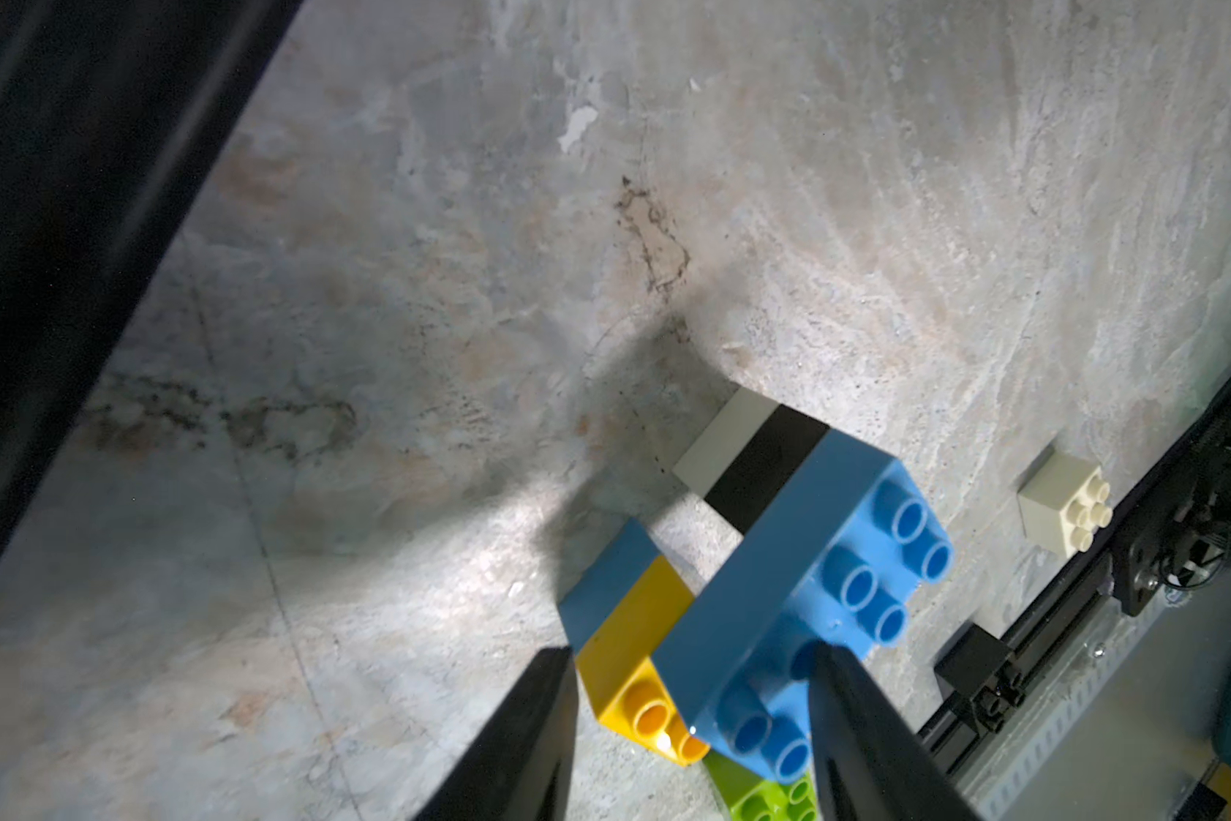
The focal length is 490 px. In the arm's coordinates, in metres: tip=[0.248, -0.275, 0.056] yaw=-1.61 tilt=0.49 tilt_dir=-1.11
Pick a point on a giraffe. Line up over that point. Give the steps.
Giraffe: at (786, 590)
Going straight down, the gripper lands at: (689, 669)
Offset right in the picture ≈ 0.015 m
Offset up in the picture ≈ 0.016 m
Picture right, in the arm's axes = (cos(yaw), sin(yaw)) = (cos(-1.61), sin(-1.61)) = (-0.039, -0.999)
Picture up, in the arm's axes = (-sin(yaw), cos(yaw)) = (0.999, -0.039)
Move = offset right × picture right + offset up × picture up = 0.015 × (-0.039, -0.999) + 0.016 × (0.999, -0.039) = (0.015, -0.016) m
New position = tip + move = (0.248, -0.275) + (0.015, -0.016) = (0.263, -0.291) m
Distance to move = √(0.015² + (-0.016)²) = 0.022 m
Already lined up (within 0.02 m)? 0.022 ≥ 0.02, so no
